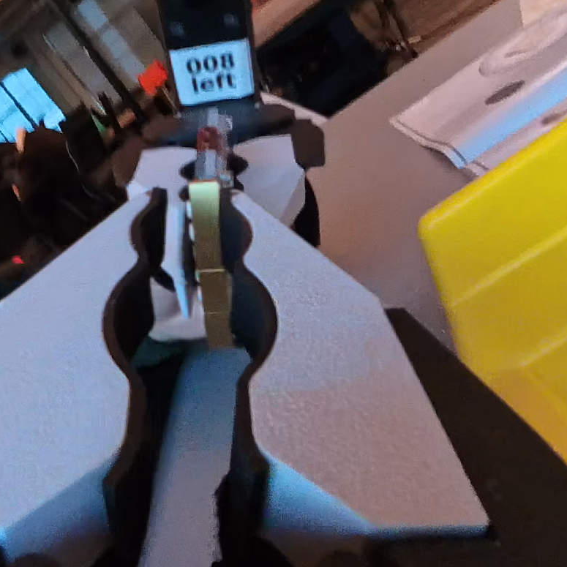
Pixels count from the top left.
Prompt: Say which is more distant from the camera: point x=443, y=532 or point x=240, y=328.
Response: point x=240, y=328

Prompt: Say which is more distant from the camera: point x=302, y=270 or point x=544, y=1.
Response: point x=544, y=1

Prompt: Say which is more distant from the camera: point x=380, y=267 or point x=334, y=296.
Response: point x=380, y=267

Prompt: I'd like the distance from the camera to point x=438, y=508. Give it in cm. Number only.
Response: 7.1

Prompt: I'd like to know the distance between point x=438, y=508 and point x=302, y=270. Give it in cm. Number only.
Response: 4.6

